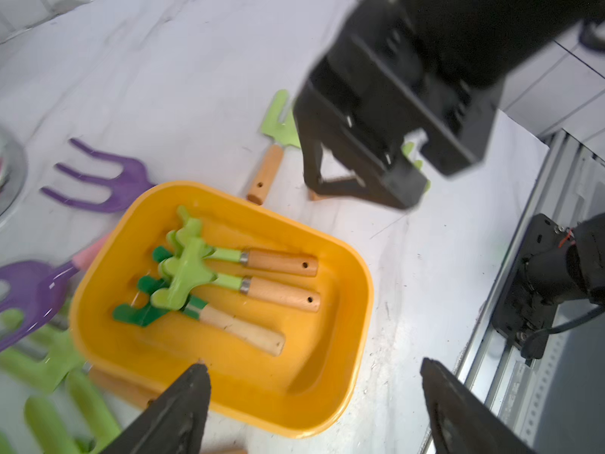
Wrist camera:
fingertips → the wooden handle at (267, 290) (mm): 177
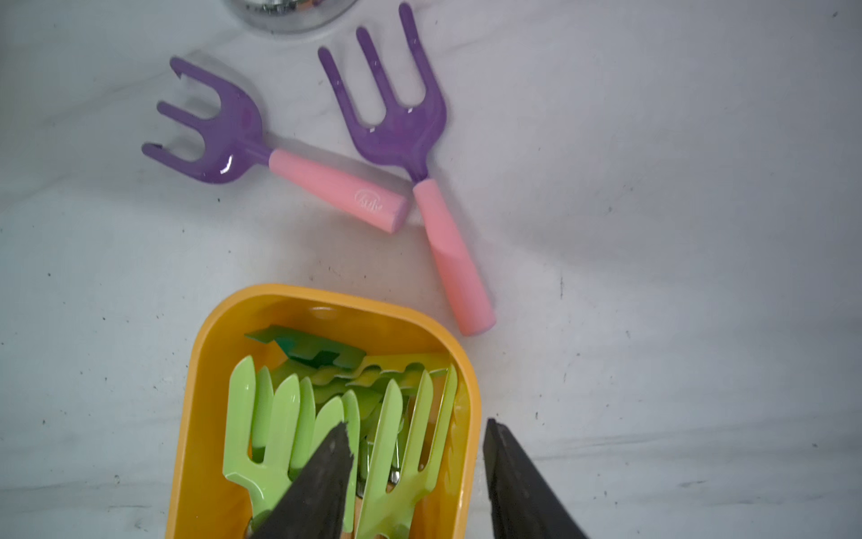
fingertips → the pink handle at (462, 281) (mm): 114
